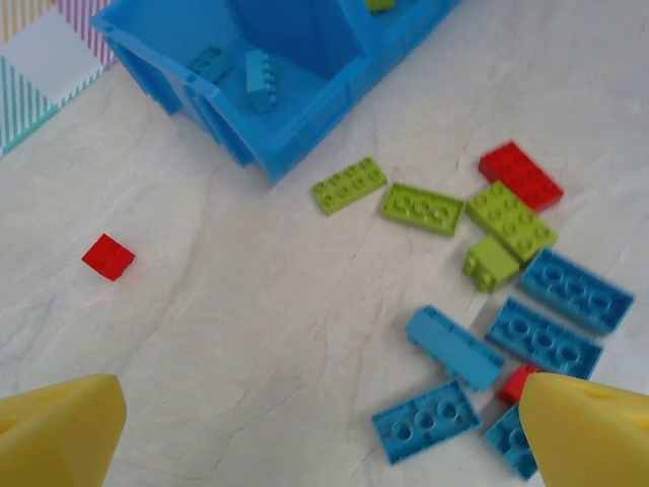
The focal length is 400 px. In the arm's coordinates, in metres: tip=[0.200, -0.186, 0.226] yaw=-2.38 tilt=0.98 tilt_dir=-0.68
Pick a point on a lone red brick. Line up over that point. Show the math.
Lone red brick: at (107, 255)
Where the gripper would land: (378, 441)
Offset right in the image ≈ -0.235 m
Offset up in the image ≈ 0.158 m
Image right, in the arm's axes = (cos(yaw), sin(yaw)) = (cos(-2.38), sin(-2.38)) = (-0.724, -0.690)
Image up, in the arm's axes = (-sin(yaw), cos(yaw)) = (0.690, -0.724)
Move = offset right × image right + offset up × image up = -0.235 × (-0.724, -0.690) + 0.158 × (0.690, -0.724) = (0.279, 0.048) m
New position = tip + move = (0.200, -0.186) + (0.279, 0.048) = (0.479, -0.138) m
Distance to move = √(0.279² + 0.048²) = 0.283 m
Lined up already (within 0.02 m)? 0.283 ≥ 0.02, so no
